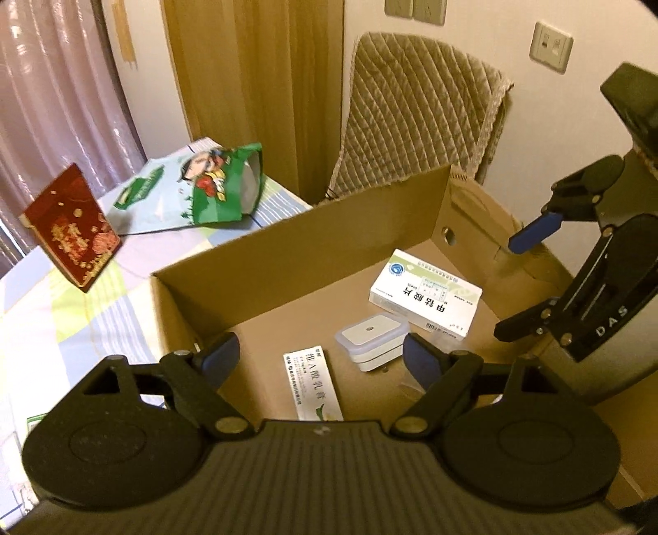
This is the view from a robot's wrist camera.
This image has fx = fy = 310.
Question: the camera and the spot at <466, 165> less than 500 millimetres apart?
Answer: No.

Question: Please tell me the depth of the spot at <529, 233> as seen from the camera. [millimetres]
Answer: The depth is 205 millimetres.

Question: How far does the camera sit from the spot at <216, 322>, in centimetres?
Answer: Around 30.9 centimetres.

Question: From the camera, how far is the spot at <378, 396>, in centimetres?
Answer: Its depth is about 27.9 centimetres.

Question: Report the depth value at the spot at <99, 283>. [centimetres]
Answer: Around 36.7 centimetres.

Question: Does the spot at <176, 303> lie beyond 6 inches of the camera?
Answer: Yes.

